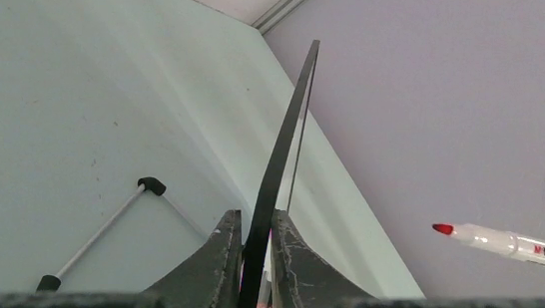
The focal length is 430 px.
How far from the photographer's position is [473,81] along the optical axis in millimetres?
825

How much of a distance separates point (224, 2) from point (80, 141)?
539 mm

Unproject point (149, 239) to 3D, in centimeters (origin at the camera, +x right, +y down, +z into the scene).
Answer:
(-9.7, 6.8, 33.3)

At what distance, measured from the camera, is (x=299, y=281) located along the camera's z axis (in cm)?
8.2

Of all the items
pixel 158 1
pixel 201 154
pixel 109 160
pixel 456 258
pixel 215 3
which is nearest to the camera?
pixel 109 160

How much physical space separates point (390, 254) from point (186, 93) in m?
0.52

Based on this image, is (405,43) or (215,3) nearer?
(215,3)

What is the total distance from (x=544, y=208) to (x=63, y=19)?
2.721ft

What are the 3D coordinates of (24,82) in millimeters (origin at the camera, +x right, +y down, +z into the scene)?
(-188, -54, 319)

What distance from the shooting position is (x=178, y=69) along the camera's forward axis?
53.4cm

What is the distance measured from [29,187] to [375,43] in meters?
0.76

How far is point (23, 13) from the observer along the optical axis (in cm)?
36.1

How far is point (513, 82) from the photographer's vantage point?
2.624 ft

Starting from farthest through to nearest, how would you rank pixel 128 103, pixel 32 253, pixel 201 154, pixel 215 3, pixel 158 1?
1. pixel 215 3
2. pixel 158 1
3. pixel 201 154
4. pixel 128 103
5. pixel 32 253

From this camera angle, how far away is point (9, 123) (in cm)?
28.8

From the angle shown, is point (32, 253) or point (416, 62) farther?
point (416, 62)

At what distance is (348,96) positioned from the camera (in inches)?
36.27

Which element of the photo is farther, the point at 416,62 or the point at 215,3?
the point at 416,62

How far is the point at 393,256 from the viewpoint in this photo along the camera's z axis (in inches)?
32.55

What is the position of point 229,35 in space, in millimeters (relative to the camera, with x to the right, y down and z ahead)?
(-79, -213, 774)

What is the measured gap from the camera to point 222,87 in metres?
0.61

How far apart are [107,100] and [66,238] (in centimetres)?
15.6

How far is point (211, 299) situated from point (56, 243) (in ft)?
0.76
